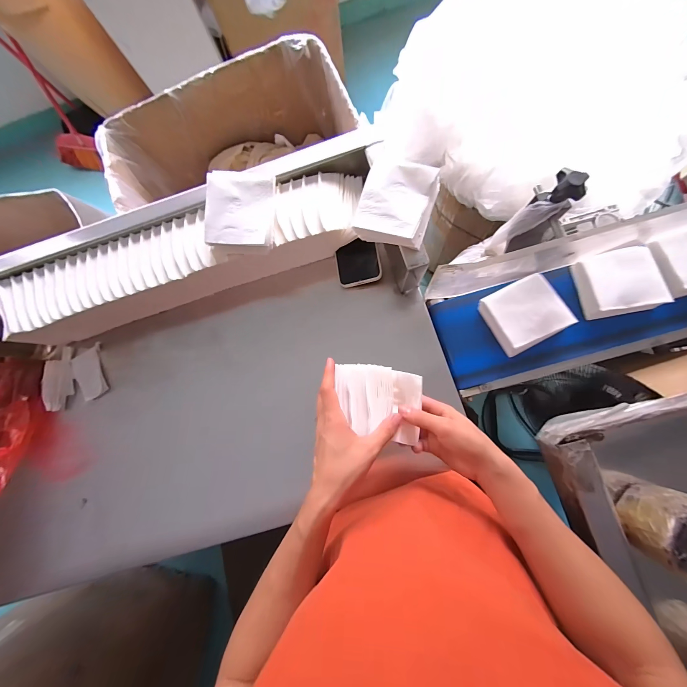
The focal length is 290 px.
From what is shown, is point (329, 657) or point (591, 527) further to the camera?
point (591, 527)

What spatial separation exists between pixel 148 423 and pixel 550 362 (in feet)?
2.222

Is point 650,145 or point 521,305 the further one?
point 650,145

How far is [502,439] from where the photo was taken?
1252 millimetres

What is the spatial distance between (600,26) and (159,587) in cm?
219.8

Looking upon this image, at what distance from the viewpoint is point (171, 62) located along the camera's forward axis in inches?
47.59

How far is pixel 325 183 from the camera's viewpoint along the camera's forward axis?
441mm

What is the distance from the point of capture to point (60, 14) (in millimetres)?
1052

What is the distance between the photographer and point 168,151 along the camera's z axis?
788 millimetres

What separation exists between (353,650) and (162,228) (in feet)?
1.787

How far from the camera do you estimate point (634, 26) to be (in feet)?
2.355

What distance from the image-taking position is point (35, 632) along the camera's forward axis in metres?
0.857

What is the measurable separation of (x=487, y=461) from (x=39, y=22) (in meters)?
1.947

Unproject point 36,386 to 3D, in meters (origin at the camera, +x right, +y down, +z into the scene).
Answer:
(-0.535, 0.075, 0.508)

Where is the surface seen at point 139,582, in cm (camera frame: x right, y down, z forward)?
(-75.4, 88.3, 107.7)

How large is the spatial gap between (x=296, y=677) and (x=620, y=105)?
3.791ft

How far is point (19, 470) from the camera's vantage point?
0.497 m

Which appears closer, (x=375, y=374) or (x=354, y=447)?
(x=354, y=447)

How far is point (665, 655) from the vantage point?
26.5 cm

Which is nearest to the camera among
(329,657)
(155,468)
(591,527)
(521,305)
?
(329,657)

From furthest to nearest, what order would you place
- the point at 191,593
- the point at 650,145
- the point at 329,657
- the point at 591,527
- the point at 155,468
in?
the point at 191,593
the point at 650,145
the point at 155,468
the point at 591,527
the point at 329,657

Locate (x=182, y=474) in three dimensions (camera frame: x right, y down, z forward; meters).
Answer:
(-0.269, 0.220, 0.488)

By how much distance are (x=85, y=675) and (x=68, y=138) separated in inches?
89.36
